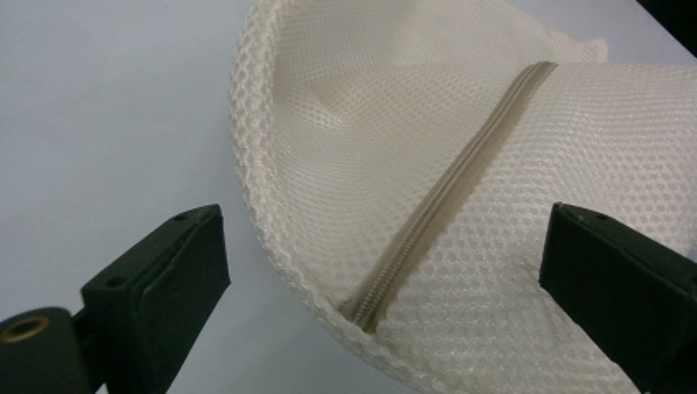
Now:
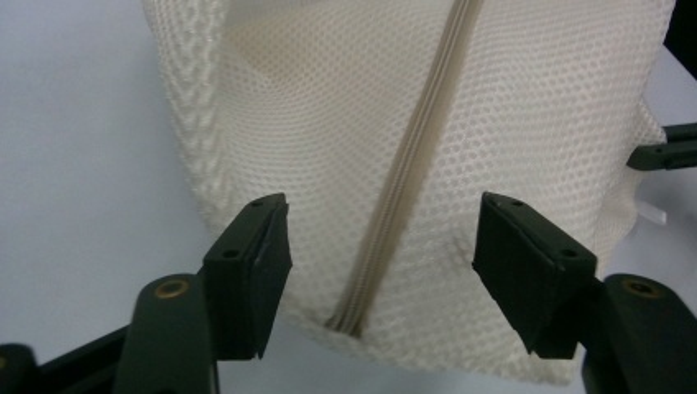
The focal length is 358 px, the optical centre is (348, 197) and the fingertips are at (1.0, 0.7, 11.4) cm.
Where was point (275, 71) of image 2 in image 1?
[348, 117]
